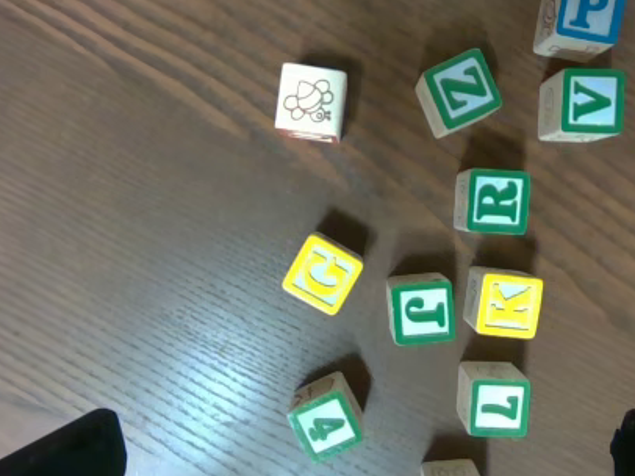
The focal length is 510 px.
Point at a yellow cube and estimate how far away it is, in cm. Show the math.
Position in the image: (324, 270)
Edge pixels: (306, 303), (339, 246)
Apparent size = sqrt((339 - 306)^2 + (303 - 246)^2) = 66 px
Physical size ≈ 3.2 cm
Distance from the camera = focal length * physical size / apparent size = 510 * 3.2 / 66 = 24.7 cm
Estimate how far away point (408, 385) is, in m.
0.28
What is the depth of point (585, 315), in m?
0.28
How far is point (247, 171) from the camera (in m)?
0.27
